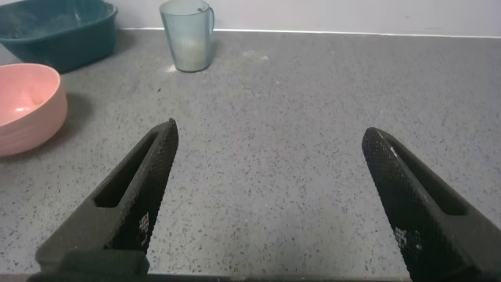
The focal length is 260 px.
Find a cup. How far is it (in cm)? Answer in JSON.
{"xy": [197, 52], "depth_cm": 45.7}
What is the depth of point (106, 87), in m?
0.448
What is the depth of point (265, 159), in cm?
33.7
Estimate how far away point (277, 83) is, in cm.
46.5
